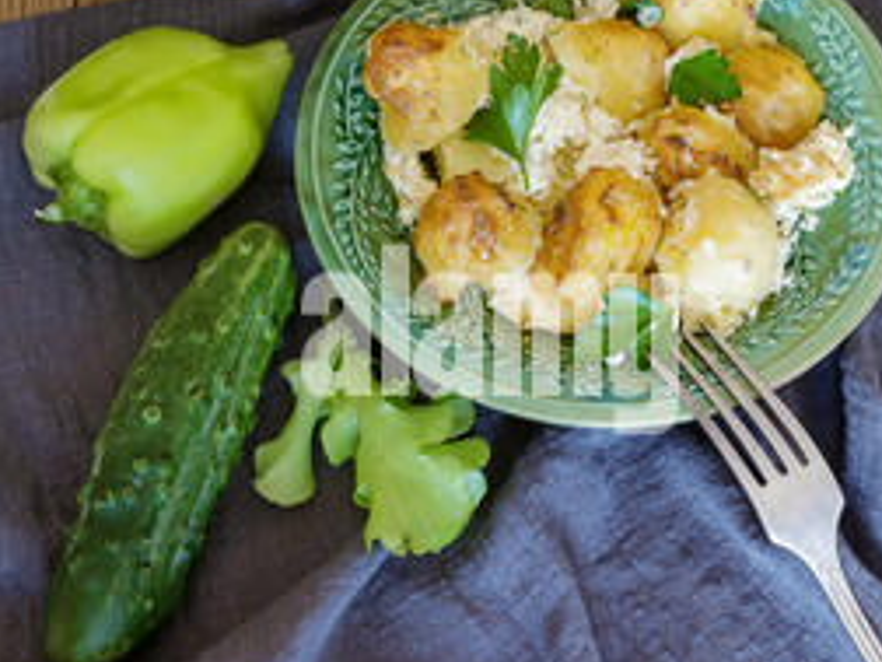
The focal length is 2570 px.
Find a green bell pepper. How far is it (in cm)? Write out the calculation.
Pixel: (155, 134)
Edges: (40, 211), (292, 57)
Span in pixels = √((292 − 40)² + (211 − 57)²) = 295 px
Real span ≈ 10.5 cm
Distance from the camera = focal length × real span / span in pixels = 2570 × 10.5 / 295 = 91.5 cm
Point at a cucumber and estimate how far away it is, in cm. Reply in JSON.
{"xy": [169, 453], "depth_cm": 86.8}
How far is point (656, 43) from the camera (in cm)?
89.7
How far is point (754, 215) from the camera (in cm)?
86.2
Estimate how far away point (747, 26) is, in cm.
91.2
